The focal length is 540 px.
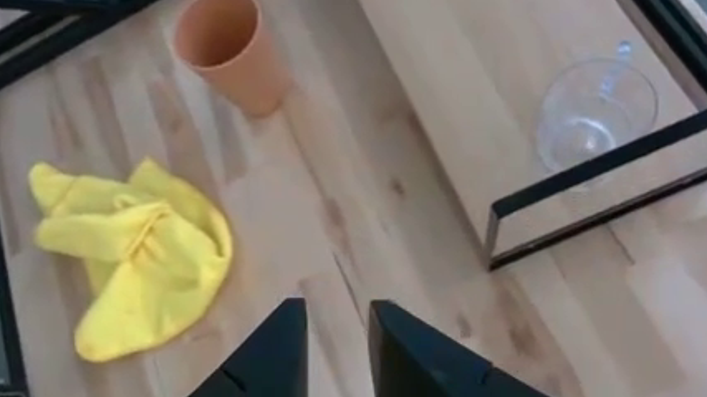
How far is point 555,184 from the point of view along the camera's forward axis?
1.073ft

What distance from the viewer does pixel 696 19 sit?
53.0 cm

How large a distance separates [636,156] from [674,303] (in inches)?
7.87

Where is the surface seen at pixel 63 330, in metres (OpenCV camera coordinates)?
(-0.314, 0.142, 0.549)

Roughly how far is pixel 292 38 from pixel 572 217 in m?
0.350

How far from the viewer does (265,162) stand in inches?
22.46

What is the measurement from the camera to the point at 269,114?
0.587m

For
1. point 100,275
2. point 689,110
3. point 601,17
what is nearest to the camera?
point 689,110

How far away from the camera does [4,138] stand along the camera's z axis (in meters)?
0.650

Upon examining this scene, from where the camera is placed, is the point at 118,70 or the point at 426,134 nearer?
the point at 426,134

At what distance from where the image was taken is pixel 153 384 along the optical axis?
51.3 centimetres

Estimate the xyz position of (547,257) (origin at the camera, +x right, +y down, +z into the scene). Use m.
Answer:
(0.167, 0.052, 0.490)

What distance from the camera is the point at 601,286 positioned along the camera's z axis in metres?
0.475

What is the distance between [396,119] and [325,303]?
0.197 metres

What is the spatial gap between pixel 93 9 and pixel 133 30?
51 mm

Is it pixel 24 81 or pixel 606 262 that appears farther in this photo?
pixel 24 81

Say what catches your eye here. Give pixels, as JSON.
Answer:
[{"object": "glass cup", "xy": [595, 108]}, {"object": "tumbler", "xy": [232, 47]}]

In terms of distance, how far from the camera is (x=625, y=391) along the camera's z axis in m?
0.446
